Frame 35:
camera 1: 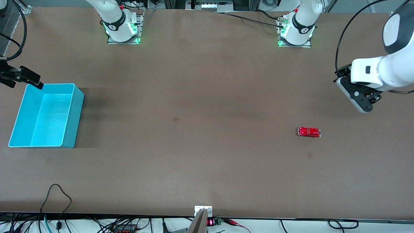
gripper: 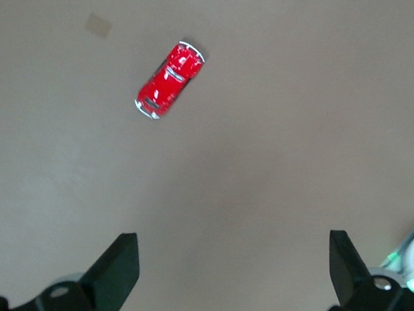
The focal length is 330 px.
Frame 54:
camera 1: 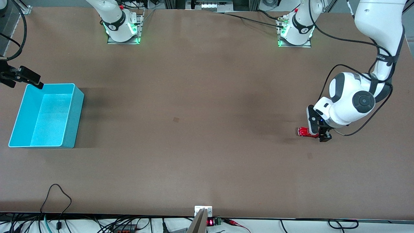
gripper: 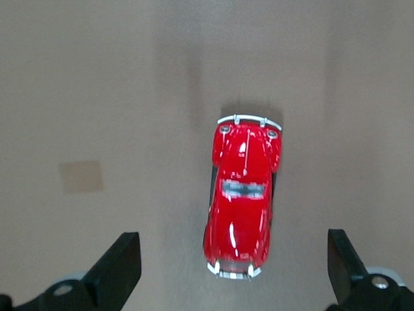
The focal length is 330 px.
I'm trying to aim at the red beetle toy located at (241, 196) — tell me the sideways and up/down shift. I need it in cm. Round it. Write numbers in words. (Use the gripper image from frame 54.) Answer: Right: zero centimetres, up: one centimetre.
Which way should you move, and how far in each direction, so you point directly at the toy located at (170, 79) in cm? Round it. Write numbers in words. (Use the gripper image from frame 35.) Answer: Left: eleven centimetres, up: nine centimetres.
